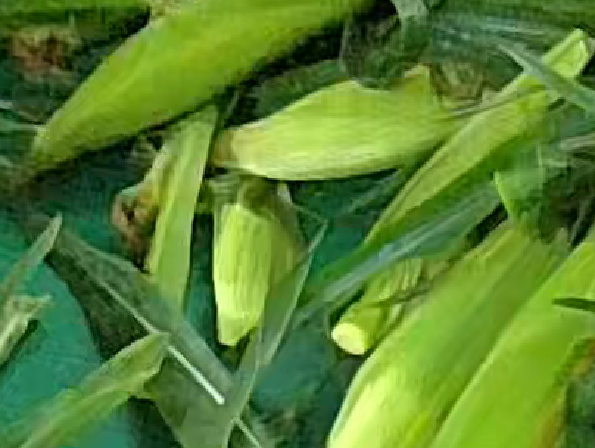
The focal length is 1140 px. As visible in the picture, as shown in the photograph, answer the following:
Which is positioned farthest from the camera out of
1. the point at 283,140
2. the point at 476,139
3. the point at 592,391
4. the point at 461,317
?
the point at 283,140

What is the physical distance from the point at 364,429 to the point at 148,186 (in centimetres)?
20.0

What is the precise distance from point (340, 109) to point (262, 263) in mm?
93

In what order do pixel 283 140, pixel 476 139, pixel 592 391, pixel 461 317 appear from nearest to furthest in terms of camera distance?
pixel 592 391
pixel 461 317
pixel 476 139
pixel 283 140

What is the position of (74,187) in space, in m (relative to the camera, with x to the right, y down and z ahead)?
(-0.127, -0.021, 0.656)

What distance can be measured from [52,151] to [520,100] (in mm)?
265

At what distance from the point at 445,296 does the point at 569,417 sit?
0.086 meters

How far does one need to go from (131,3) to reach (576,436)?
343 millimetres

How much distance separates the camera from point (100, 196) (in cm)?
65.2

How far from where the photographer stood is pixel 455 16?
1.888 feet

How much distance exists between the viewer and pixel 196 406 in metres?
0.534

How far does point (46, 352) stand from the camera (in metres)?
0.596

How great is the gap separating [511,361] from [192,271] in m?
0.198

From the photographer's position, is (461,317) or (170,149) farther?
(170,149)

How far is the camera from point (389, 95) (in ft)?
1.943

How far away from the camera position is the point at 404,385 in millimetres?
508

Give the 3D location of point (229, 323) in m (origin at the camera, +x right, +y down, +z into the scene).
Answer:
(-0.036, 0.052, 0.597)

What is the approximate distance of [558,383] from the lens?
0.461 m

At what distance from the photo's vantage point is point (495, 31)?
1.868 ft

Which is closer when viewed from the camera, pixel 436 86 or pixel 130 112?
pixel 436 86

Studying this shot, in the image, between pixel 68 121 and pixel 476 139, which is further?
pixel 68 121

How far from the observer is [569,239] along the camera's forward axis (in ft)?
1.667

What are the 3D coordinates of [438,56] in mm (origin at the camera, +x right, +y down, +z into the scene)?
(72, -85, 579)
